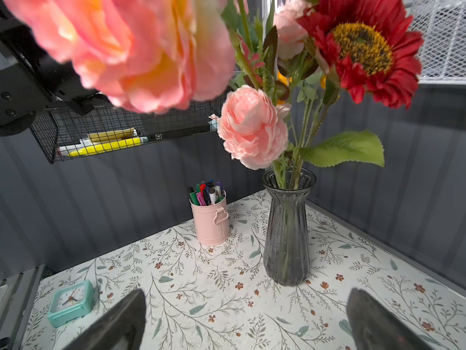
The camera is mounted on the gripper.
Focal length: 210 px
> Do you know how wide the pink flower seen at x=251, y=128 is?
70 mm
